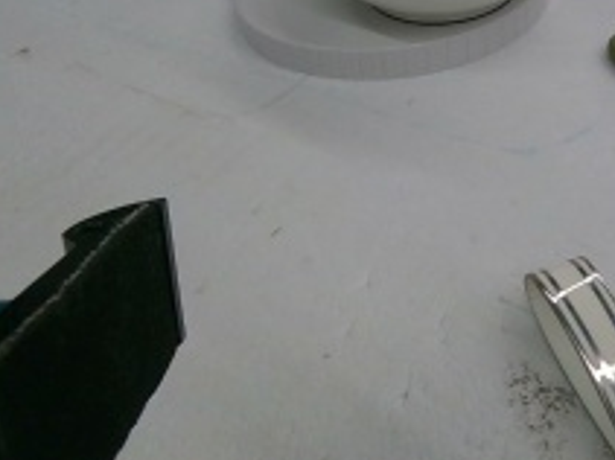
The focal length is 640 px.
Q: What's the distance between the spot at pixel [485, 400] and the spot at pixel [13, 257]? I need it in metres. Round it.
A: 0.18m
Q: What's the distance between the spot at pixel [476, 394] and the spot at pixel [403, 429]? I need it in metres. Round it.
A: 0.02m
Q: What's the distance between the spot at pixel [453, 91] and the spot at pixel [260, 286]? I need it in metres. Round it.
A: 0.12m
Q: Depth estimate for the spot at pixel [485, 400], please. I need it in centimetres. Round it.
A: 17cm
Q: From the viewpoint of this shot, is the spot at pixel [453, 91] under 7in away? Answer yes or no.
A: no
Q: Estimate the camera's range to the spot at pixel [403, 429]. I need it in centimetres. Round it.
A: 17cm
